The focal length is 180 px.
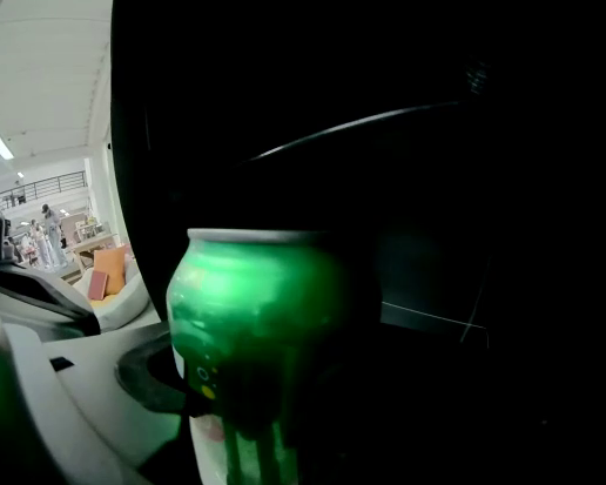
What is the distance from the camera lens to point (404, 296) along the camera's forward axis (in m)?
0.26

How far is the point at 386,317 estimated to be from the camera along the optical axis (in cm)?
27.9

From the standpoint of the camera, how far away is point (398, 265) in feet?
0.83

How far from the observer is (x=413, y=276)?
245 millimetres

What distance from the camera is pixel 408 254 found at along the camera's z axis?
0.24 metres

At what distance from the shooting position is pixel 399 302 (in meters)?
0.27

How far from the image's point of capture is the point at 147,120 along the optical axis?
122 mm

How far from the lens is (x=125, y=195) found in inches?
4.90

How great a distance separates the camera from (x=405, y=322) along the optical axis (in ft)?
0.86
